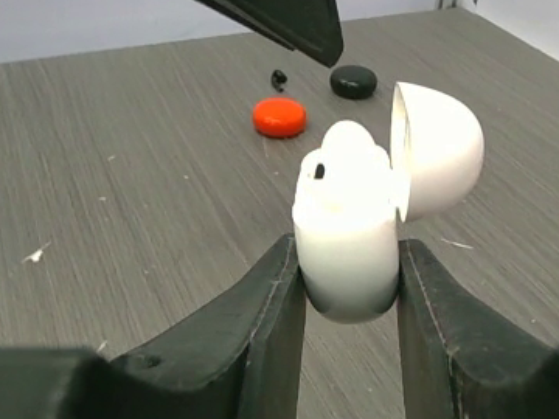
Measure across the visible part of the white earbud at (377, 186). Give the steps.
True size ~ 4.9 cm
Endpoints: (308, 289), (442, 93)
Size in pixels = sqrt((442 - 308)**2 + (289 - 93)**2) = 237 px
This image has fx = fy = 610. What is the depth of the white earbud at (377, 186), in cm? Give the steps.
Depth = focal length * true size / size in pixels = 610 * 4.9 / 237 = 12.6 cm
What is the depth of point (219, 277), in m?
0.403
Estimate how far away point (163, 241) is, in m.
0.427
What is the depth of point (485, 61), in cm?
73.7
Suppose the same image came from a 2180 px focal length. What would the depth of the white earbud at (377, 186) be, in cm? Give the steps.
Depth = focal length * true size / size in pixels = 2180 * 4.9 / 237 = 45.1 cm
